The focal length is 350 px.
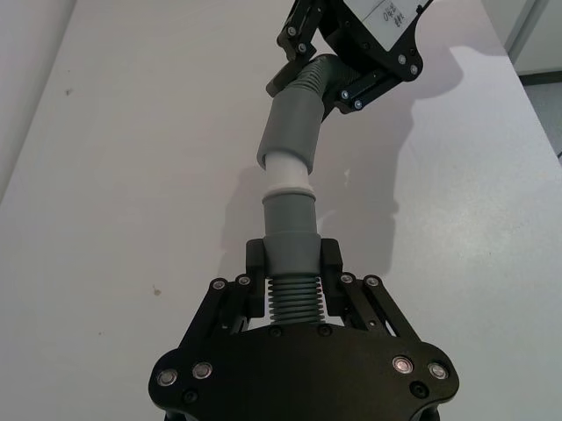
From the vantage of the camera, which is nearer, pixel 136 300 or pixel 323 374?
pixel 323 374

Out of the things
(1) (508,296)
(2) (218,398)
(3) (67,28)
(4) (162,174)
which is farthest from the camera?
(3) (67,28)

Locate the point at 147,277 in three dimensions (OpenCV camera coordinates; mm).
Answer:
(-102, 50, 263)

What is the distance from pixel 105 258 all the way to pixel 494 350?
0.937 feet

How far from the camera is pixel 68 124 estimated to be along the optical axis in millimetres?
341

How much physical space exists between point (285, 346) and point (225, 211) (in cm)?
18.5

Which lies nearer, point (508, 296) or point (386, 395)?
point (386, 395)

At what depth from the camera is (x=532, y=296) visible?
23.4cm

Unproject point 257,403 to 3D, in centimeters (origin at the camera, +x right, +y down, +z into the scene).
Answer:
(-0.6, 5.2, 9.4)

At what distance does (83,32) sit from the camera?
411 millimetres

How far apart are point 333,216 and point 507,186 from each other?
5.67 inches

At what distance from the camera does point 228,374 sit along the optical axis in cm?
10.1

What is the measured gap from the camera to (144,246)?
10.85 inches

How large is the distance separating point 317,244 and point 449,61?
0.981 ft

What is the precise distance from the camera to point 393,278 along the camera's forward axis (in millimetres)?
246

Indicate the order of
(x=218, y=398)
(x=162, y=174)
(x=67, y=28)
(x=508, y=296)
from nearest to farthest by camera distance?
(x=218, y=398), (x=508, y=296), (x=162, y=174), (x=67, y=28)

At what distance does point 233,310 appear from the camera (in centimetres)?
13.8

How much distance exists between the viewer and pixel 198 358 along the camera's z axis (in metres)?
0.105

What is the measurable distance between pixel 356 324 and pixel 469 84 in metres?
0.299

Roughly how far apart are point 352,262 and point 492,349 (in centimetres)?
10.3

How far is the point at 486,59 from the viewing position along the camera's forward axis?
35.1 centimetres

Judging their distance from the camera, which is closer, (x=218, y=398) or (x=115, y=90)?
(x=218, y=398)

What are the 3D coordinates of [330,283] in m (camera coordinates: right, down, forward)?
(0.022, 0.032, 0.152)
